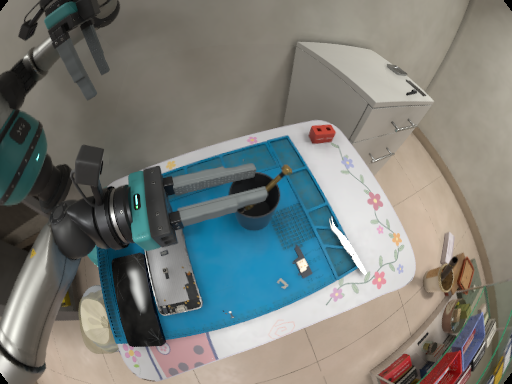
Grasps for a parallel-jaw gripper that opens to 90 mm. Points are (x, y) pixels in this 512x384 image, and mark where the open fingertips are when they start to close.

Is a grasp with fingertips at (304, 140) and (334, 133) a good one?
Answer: Yes

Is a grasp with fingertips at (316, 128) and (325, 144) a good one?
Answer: Yes

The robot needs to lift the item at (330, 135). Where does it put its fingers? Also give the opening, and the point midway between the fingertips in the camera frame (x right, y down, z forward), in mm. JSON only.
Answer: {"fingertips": [[304, 138], [336, 135]], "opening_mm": 83, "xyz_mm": [146, -124, 395]}

